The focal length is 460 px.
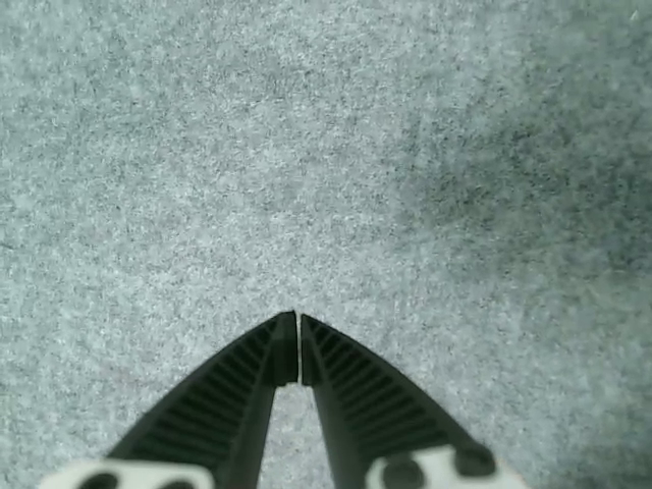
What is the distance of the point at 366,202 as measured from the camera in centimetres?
17.7

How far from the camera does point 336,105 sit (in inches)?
6.74

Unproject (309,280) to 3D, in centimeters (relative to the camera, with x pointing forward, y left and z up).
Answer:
(19.0, 0.3, -1.7)

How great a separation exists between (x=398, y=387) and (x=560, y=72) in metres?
0.13

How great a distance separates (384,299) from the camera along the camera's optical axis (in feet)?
0.61

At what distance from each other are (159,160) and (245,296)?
67mm

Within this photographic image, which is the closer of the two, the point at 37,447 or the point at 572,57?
the point at 572,57

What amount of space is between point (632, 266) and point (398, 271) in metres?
0.08

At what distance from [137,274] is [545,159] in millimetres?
170

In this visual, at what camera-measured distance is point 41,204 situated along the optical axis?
20.3 cm

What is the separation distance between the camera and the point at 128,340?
21.1 centimetres

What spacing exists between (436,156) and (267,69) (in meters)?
0.07

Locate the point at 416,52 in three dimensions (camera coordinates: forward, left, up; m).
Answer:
(0.164, -0.035, 0.066)

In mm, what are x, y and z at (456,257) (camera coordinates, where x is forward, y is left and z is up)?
(177, -53, -7)

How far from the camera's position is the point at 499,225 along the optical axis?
6.79 inches

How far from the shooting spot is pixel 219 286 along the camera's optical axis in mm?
199

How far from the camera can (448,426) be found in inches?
3.48

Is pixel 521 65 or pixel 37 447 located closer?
pixel 521 65

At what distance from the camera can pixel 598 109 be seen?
0.16 m

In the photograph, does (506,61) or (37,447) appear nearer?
(506,61)

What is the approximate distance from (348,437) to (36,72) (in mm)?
193
